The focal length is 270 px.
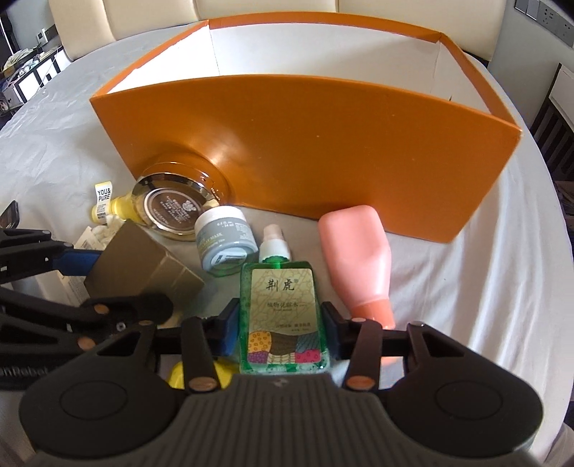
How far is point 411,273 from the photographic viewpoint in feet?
0.600

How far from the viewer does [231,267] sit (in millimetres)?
187

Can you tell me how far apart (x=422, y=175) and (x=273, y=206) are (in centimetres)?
11.5

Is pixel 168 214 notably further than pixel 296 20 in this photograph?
No

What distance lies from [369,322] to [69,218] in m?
0.326

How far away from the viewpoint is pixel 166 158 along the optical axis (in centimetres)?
17.4

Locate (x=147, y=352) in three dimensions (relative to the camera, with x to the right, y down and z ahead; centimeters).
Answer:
(-4.0, 3.3, 6.7)

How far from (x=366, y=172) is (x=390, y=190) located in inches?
0.84

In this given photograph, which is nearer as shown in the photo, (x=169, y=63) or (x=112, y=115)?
(x=112, y=115)

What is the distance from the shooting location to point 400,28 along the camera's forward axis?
20.9cm

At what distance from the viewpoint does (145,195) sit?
0.178 m

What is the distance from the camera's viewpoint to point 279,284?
0.448 ft

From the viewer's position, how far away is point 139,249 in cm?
14.0

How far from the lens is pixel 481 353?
5.62 inches

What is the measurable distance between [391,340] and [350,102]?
10.8cm

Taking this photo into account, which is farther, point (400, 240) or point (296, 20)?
point (296, 20)

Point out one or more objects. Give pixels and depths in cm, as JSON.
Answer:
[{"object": "green bottle", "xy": [282, 301], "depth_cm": 13.0}, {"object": "large orange box", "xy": [305, 136], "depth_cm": 14.5}, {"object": "pink bottle", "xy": [354, 251], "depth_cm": 15.7}, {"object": "grey jar", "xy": [224, 240], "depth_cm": 16.8}, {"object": "grey-white cloth", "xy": [466, 287], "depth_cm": 17.1}]

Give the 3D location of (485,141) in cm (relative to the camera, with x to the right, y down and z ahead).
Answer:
(10.7, -5.3, 10.5)
